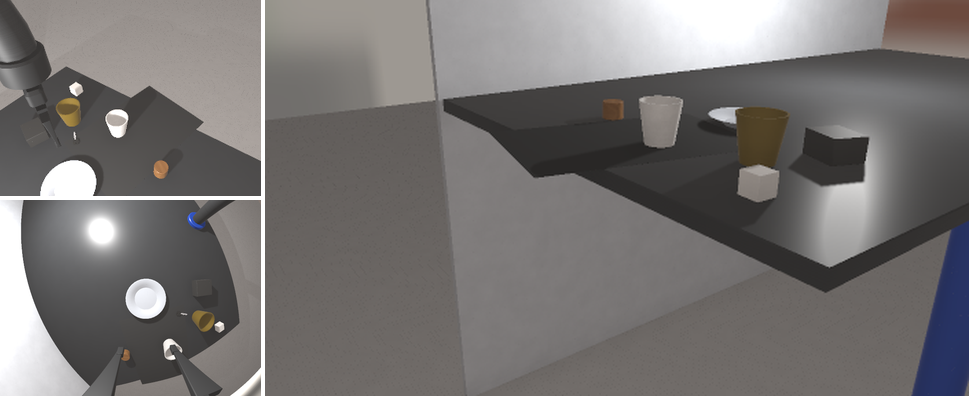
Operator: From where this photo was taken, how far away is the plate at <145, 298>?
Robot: About 432 millimetres from the camera.
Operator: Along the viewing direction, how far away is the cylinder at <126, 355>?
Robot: It's roughly 442 millimetres from the lens.
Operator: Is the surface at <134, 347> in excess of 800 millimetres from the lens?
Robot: no
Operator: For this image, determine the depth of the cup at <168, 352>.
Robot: The camera is 430 millimetres from the cup at <168, 352>.
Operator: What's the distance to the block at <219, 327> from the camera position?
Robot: 401 millimetres from the camera.
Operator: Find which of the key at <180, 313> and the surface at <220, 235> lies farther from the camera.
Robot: the surface at <220, 235>
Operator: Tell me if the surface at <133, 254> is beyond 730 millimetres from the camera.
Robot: no
